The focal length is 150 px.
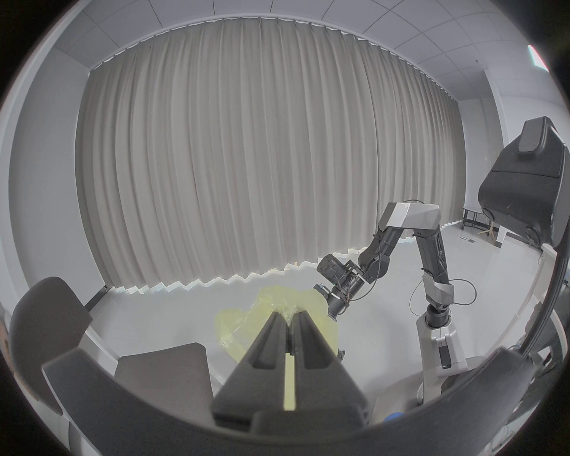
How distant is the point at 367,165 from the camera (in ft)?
4.740

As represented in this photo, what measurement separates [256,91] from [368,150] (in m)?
1.241

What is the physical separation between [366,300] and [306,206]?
3.205 ft

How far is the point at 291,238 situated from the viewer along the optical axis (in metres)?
1.522

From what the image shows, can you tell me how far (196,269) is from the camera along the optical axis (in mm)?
1388

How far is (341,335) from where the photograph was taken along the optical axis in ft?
2.686

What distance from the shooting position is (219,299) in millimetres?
1218

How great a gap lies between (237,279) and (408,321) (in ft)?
5.024

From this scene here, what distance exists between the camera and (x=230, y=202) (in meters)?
1.282

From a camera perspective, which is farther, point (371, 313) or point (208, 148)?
point (208, 148)

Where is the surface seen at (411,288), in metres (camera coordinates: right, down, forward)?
(1.116, 0.523, 1.068)

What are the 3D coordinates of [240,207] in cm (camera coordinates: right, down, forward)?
(-40.2, -19.4, 134.6)

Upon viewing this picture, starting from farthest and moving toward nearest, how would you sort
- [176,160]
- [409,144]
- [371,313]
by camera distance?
1. [409,144]
2. [176,160]
3. [371,313]

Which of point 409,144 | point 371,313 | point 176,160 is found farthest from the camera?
point 409,144

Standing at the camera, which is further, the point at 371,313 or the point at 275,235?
the point at 275,235

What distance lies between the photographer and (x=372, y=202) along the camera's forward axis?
1.584m

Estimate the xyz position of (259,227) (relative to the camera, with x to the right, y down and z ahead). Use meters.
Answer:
(-0.246, -0.013, 1.408)

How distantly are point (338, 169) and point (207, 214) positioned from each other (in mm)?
1309

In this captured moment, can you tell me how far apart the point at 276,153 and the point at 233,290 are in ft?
4.283

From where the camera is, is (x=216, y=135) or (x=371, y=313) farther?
(x=216, y=135)

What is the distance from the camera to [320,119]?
1218 millimetres

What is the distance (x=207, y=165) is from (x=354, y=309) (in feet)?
5.405

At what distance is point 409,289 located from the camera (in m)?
1.065
